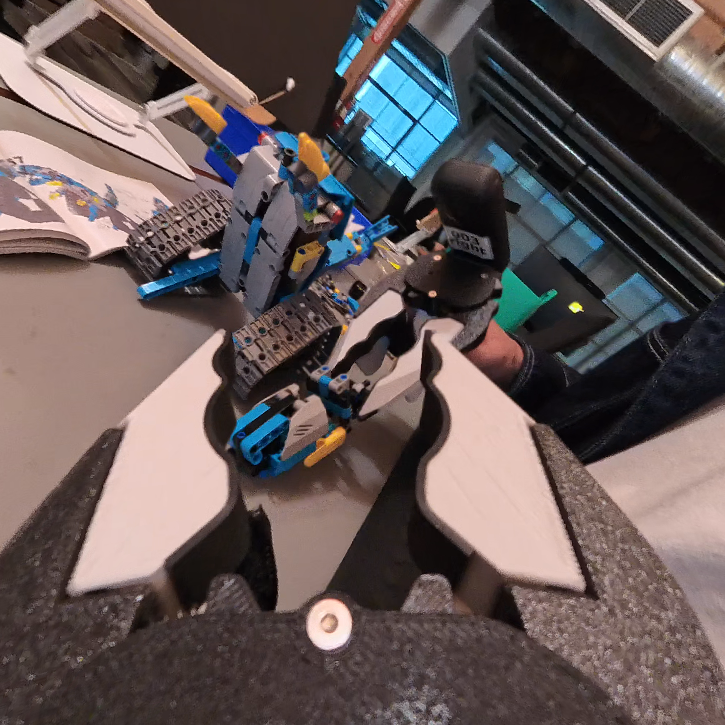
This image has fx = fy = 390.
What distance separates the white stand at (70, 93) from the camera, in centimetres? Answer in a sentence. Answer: It's about 44.1 cm away.
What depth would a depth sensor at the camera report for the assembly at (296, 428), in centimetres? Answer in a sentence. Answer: The camera is 23.3 cm from the assembly at (296, 428).
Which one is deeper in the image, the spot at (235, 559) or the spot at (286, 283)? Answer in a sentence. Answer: The spot at (286, 283) sits farther back.
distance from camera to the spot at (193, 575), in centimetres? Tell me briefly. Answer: Roughly 6.3 cm.
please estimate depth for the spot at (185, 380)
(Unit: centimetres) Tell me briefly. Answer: Around 10.0 cm.
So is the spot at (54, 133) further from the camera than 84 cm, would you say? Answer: no
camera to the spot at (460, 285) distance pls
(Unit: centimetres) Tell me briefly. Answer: Approximately 31.5 cm.
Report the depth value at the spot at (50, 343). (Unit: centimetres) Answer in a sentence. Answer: It's about 20.3 cm away.
